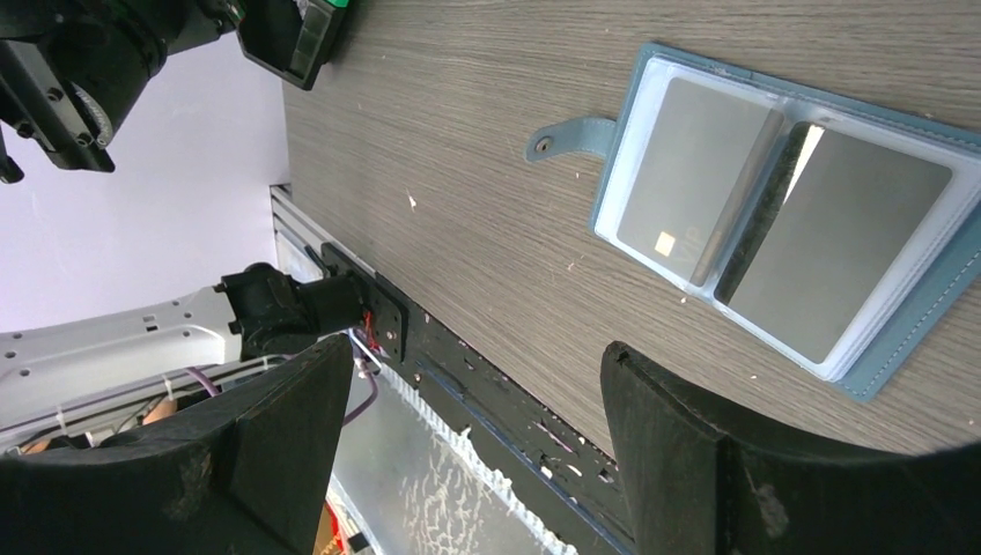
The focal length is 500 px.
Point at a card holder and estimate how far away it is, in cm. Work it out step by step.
Pixel: (788, 195)
Edges: (757, 336), (826, 92)
Size in the image = √((826 - 757)² + (336 - 92)²) = 254 px
Actual size ≈ 10.3 cm
Depth = focal length × actual size / size in the image = 500 × 10.3 / 254 = 20.3 cm
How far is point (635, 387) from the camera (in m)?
0.115
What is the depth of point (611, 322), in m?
0.303
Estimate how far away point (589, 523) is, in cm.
35.8
